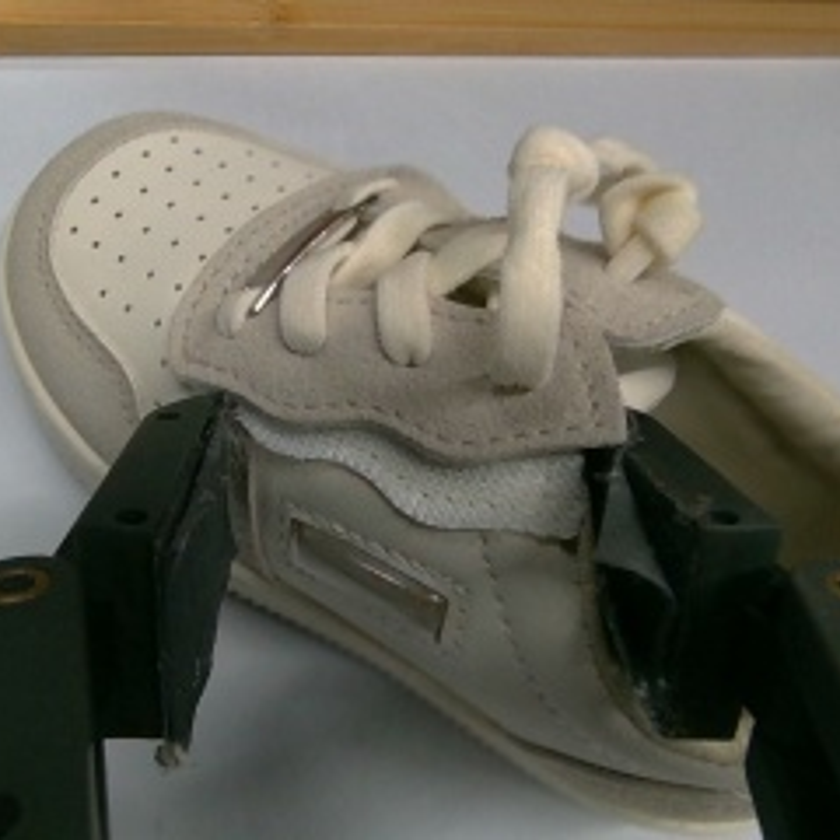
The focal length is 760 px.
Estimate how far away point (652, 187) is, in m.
0.114
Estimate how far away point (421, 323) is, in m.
0.099
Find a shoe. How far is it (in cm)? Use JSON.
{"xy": [439, 344], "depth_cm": 9.9}
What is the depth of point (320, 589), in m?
0.108
